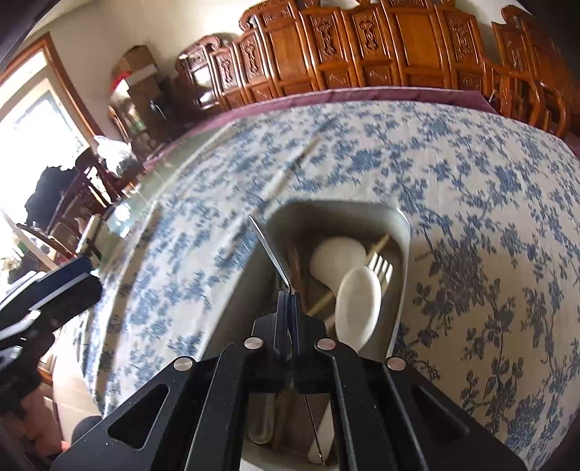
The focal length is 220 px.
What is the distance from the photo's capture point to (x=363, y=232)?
20.0cm

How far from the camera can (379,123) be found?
361 mm

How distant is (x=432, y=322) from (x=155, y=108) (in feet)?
6.160

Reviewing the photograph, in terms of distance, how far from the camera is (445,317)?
0.146m

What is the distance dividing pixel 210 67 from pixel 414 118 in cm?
149.7

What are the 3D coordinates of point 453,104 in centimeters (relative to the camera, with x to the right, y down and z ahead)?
(63.7, -54.0, 55.4)

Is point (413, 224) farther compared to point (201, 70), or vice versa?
point (201, 70)

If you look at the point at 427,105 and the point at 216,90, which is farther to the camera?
the point at 216,90

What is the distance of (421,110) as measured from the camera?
1.174 ft

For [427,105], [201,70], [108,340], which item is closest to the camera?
[108,340]

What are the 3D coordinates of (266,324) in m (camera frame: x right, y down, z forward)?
(-0.010, 0.035, 0.092)

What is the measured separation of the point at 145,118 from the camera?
1.285m

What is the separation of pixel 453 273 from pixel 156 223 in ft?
1.588

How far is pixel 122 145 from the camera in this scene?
130.1 cm

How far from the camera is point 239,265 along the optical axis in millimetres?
256

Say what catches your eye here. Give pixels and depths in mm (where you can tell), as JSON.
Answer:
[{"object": "metal spoon", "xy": [270, 250]}, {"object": "fork", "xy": [381, 266], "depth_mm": 160}]

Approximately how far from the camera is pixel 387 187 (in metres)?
0.254

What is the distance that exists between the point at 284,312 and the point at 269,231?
10.8 centimetres
